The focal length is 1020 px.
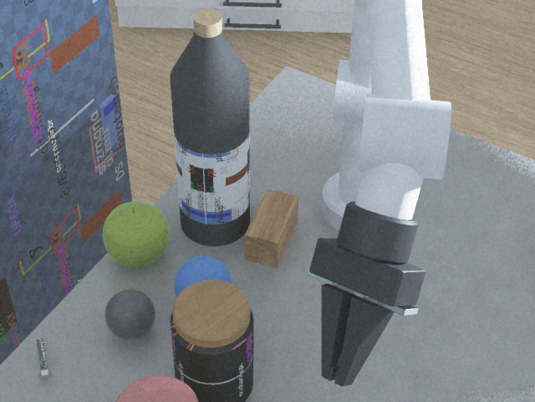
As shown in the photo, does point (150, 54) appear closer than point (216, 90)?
No

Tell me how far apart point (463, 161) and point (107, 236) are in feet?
1.624

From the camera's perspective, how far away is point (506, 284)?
1.224 meters

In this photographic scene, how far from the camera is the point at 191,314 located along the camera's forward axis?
1.019 m

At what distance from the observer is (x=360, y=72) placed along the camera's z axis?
3.698ft

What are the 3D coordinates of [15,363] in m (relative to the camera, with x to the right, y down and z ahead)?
(-0.281, 0.180, 1.136)

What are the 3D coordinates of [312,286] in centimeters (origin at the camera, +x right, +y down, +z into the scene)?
(5.3, 10.2, 121.8)

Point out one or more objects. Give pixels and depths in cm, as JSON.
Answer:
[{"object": "bolt", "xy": [43, 362], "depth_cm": 112.6}, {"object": "ball", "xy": [129, 314], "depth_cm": 112.2}]

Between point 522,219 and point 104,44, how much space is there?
2.519 feet

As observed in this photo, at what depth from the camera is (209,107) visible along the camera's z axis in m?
1.102

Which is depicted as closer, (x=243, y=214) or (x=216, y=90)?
(x=216, y=90)

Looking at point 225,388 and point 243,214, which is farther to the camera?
point 243,214

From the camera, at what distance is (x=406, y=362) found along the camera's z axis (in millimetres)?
1143

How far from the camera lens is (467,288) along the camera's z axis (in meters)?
1.219

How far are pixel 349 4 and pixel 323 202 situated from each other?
1.654 m

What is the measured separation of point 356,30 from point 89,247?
95.1cm

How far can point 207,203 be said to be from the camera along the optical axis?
3.961 ft

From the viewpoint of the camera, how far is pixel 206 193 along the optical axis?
3.926 ft
